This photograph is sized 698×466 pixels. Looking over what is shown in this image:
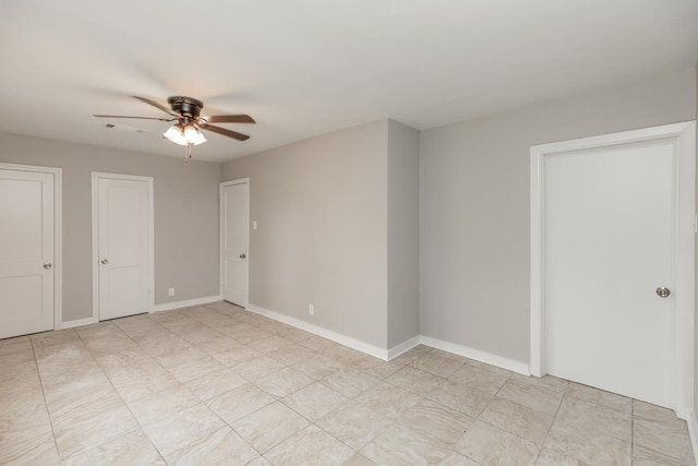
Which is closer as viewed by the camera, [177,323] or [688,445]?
[688,445]

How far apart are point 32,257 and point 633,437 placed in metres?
6.19

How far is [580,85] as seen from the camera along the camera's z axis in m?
2.53

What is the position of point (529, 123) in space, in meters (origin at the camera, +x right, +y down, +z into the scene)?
(1.63, -0.98, 2.98)

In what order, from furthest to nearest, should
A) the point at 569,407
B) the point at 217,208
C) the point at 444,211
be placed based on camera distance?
the point at 217,208, the point at 444,211, the point at 569,407

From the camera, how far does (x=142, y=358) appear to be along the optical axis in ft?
11.0

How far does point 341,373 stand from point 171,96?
2801 millimetres

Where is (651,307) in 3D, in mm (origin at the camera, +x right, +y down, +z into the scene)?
(2297, 563, 2508)

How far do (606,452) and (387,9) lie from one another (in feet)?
9.30

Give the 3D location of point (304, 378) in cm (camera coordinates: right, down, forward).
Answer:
(-39, 129, 295)

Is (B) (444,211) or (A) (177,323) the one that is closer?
(B) (444,211)

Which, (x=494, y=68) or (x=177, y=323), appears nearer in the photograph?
(x=494, y=68)

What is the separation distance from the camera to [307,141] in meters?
4.18

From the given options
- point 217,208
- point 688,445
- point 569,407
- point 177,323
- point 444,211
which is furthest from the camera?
point 217,208

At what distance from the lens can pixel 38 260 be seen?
4148 mm

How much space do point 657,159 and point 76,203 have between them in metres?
6.22

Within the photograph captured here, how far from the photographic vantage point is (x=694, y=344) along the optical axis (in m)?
2.24

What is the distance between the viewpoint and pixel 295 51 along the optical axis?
6.75ft

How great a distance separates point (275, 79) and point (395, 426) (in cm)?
262

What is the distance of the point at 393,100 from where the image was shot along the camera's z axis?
287 centimetres

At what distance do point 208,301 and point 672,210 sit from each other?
5.92 meters

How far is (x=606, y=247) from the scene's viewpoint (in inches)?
105

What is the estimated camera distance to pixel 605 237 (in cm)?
268
